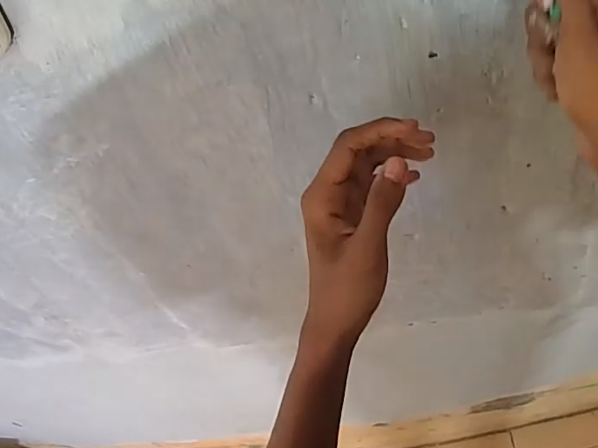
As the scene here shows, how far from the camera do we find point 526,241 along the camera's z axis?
22.09 inches

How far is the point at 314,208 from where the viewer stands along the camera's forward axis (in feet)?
1.095

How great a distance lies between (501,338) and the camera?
0.816 metres

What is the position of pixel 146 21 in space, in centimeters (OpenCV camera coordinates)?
(-10.8, -12.7, 32.6)

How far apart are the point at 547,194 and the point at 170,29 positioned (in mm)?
377

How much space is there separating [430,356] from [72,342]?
0.594m

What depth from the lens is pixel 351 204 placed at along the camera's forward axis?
33.3 centimetres

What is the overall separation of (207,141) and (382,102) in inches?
5.53

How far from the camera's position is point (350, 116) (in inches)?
15.75

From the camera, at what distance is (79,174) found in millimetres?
450

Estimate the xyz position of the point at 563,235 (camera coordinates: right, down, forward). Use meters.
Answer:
(0.295, 0.014, 0.549)

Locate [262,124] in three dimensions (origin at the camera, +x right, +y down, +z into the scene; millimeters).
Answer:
(-30, -74, 407)

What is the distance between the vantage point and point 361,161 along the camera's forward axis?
324 millimetres

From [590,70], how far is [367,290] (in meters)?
0.183

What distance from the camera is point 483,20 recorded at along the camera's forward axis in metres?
0.323

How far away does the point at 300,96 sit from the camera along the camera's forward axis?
0.385 m
